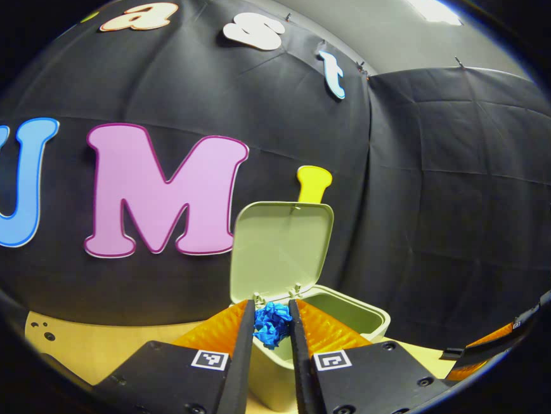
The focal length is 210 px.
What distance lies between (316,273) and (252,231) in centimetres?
19.0

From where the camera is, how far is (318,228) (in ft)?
1.223

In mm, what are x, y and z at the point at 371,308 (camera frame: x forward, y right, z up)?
(269, 159, -188)

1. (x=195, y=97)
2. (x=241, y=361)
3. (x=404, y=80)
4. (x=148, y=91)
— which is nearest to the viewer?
(x=241, y=361)

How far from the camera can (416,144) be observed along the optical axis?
68.5cm

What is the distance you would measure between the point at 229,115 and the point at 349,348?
500mm

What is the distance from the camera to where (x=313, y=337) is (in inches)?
3.18

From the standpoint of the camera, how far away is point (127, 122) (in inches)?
11.47

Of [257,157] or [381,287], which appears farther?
[381,287]

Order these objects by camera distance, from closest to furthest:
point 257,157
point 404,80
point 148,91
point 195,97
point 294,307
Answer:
point 294,307 → point 148,91 → point 195,97 → point 257,157 → point 404,80

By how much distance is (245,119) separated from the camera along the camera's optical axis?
0.451m

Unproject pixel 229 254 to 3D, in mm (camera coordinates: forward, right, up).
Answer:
(478, -114, -134)

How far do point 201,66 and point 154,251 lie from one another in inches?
19.65

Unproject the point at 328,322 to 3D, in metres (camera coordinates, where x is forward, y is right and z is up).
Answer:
(0.097, 0.031, -0.075)

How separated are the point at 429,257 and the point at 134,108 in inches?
40.57

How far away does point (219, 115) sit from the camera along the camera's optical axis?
1.350ft

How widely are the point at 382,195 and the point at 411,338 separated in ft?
2.599

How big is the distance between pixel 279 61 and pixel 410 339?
1.363 meters

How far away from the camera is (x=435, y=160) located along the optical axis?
2.037 ft

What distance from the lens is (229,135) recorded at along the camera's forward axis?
435 millimetres

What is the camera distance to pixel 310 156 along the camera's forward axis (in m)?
0.600

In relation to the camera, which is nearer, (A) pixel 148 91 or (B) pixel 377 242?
(A) pixel 148 91

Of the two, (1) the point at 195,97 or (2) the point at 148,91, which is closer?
(2) the point at 148,91
